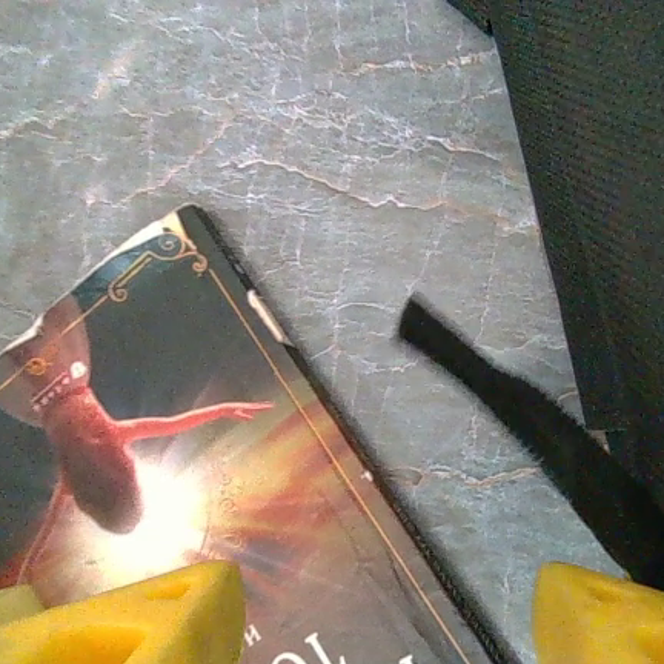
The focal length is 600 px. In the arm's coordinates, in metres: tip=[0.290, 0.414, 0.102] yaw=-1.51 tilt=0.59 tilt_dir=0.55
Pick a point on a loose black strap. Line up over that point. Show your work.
Loose black strap: pixel (535, 432)
Going straight down, the gripper lands at: (475, 502)
Error right in the picture ≈ 0.017 m
Error up in the picture ≈ 0.020 m
Picture right, in the arm's axes = (cos(yaw), sin(yaw)) = (cos(-1.51), sin(-1.51)) = (0.061, -0.998)
Picture up, in the arm's axes = (-sin(yaw), cos(yaw)) = (0.998, 0.061)
Move = error right × picture right + error up × picture up = 0.017 × (0.061, -0.998) + 0.020 × (0.998, 0.061) = (0.021, -0.016) m
Goal = tip + move = (0.290, 0.414) + (0.021, -0.016) = (0.311, 0.398) m
Length of the move = √(0.021² + (-0.016)²) = 0.026 m
Lined up before the move (within 0.02 m)? 0.026 ≥ 0.02, so no
